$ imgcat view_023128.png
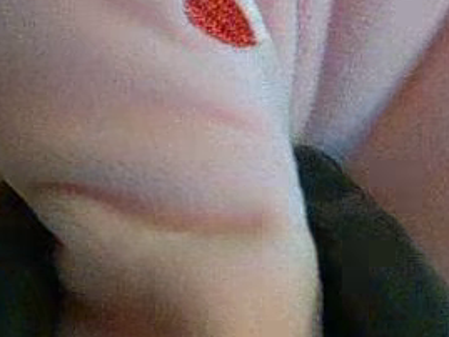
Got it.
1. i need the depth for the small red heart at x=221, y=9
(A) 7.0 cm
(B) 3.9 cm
(A) 7.0 cm
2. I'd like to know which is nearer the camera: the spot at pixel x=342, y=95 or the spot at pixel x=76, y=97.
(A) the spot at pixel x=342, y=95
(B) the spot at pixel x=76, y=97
(B) the spot at pixel x=76, y=97
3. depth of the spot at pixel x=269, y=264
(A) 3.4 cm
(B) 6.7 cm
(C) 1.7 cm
(B) 6.7 cm
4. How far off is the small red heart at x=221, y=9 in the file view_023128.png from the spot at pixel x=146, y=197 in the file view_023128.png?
2.1 cm
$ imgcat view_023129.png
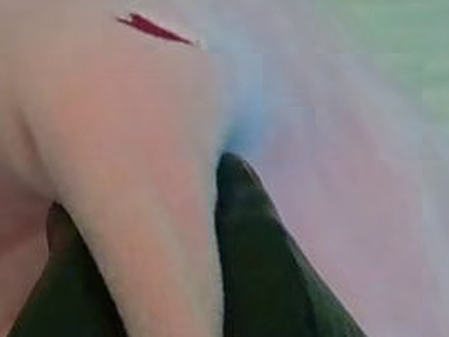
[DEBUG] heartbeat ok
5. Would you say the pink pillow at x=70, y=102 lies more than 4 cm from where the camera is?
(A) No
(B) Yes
(B) Yes
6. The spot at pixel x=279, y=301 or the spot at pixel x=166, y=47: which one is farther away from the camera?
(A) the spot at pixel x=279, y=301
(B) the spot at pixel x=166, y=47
(B) the spot at pixel x=166, y=47
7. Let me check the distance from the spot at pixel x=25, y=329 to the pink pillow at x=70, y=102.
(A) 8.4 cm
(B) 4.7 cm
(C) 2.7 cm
(C) 2.7 cm
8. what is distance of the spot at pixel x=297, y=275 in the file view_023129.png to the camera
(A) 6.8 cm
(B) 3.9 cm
(A) 6.8 cm
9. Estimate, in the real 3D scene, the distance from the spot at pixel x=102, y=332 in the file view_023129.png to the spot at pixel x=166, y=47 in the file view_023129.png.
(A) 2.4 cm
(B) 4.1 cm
(B) 4.1 cm
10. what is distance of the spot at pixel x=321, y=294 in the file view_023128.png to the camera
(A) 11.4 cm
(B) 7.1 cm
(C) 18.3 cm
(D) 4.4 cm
(B) 7.1 cm
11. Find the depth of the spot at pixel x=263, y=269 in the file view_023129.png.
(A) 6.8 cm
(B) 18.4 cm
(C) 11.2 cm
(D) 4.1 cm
(A) 6.8 cm
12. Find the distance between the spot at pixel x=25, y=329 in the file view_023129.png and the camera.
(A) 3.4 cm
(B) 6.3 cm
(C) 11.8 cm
(B) 6.3 cm
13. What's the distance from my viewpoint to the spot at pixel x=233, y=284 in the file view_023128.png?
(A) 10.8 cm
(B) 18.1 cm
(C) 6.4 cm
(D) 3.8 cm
(C) 6.4 cm
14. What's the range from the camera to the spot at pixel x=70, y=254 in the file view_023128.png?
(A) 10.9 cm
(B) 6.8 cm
(B) 6.8 cm
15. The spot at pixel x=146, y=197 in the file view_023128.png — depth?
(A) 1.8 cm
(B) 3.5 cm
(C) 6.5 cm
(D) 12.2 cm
(C) 6.5 cm
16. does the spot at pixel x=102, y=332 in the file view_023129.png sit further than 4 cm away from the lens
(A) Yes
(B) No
(A) Yes
